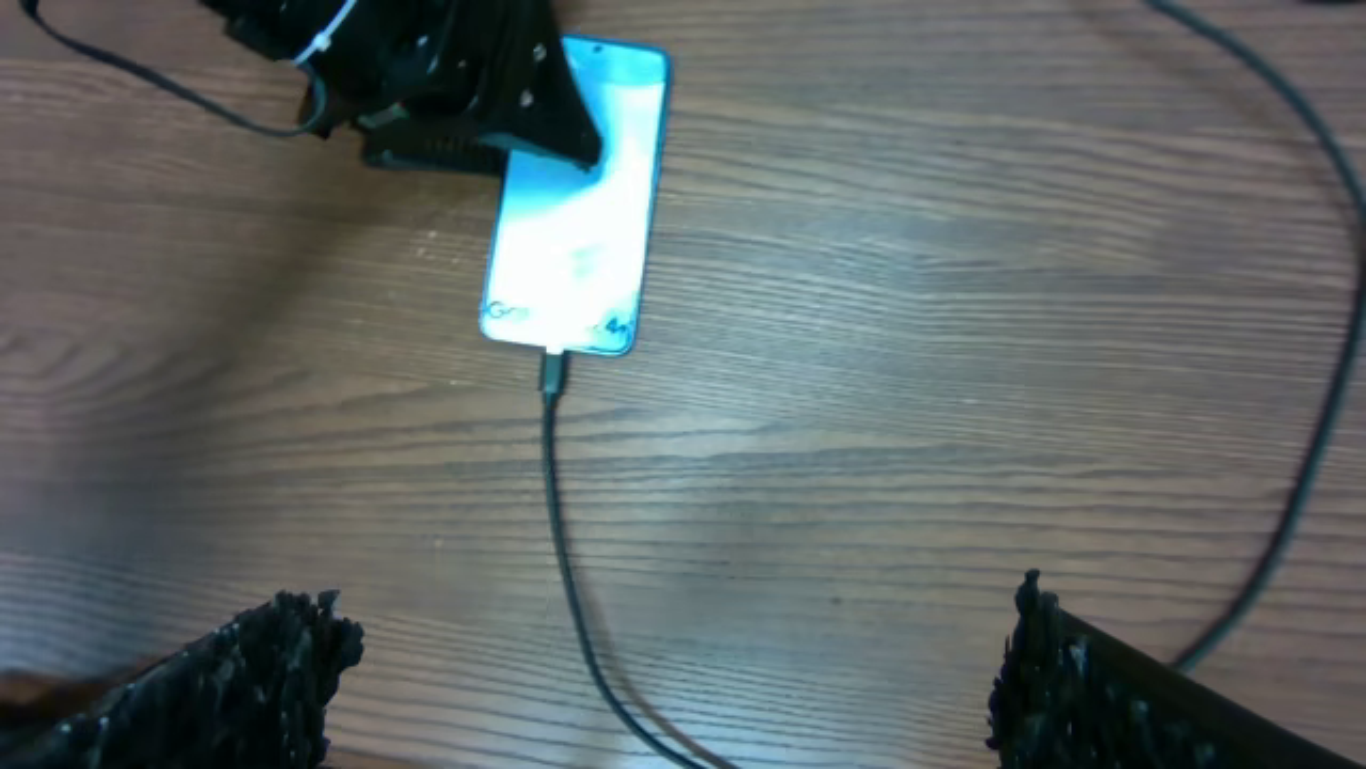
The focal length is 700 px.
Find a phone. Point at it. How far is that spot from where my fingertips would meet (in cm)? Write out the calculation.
Where the fingertips would meet: pixel (675, 636), depth ≈ 9.5 cm
Phone: pixel (570, 231), depth ≈ 35.0 cm
Forward = object depth - fingertip depth = 35.0 - 9.5 = 25.5 cm
Right of the fingertips ≈ -5.3 cm
Down from the fingertips ≈ -11.0 cm
Distance = √(forward² + right² + down²) = √(25.5² + (-5.3)² + (-11.0)²) = 28.3 cm
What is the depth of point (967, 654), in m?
0.33
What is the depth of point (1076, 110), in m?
0.33
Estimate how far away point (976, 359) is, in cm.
33.3
